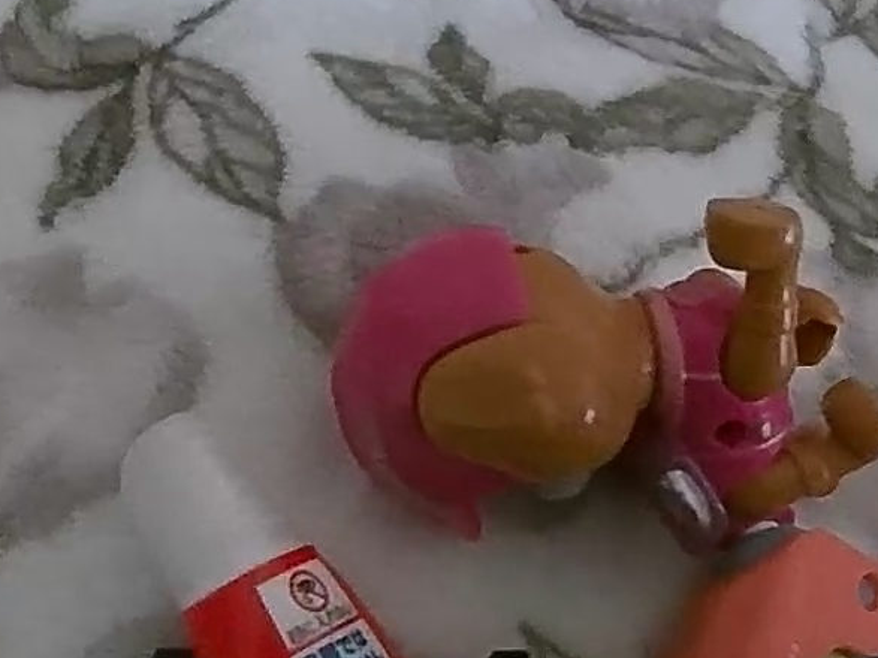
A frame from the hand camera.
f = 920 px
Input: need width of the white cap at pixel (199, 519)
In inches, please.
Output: 0.6 in.
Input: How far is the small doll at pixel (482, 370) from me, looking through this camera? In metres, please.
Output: 0.103 m.
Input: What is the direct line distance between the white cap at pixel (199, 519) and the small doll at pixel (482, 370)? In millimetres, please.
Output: 43 mm.
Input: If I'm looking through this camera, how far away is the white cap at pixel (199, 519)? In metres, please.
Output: 0.120 m.
